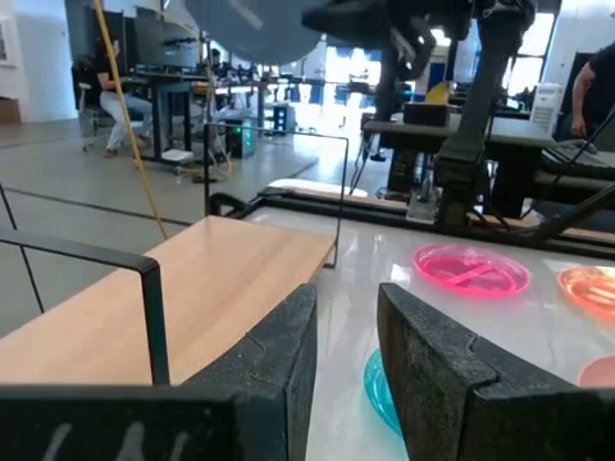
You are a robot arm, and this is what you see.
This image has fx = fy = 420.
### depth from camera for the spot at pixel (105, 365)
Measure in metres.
0.295 m

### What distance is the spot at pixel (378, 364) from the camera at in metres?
0.384 m

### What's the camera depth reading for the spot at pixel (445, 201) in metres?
0.747 m

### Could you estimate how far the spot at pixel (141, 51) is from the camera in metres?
3.585 m

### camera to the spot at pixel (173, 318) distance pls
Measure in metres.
0.362 m

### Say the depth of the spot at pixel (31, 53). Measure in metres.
5.253 m

